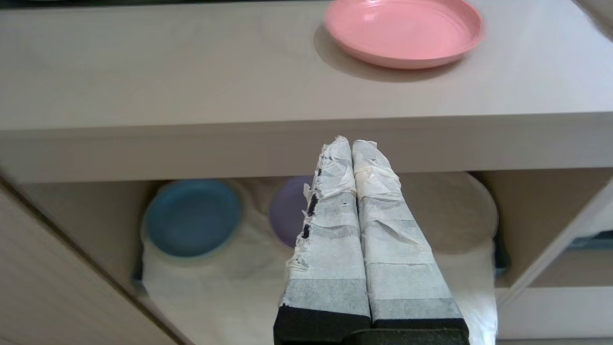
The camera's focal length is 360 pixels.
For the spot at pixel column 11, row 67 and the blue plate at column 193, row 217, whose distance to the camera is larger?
The blue plate at column 193, row 217
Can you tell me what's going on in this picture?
A gripper with two tape-wrapped fingers points toward a pale counter with a pink plate on top and more round dishes in the open space below.
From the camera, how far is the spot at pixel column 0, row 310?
29.2 in
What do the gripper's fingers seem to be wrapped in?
Worn, whitish tape
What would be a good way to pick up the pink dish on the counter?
Grip it by the rim
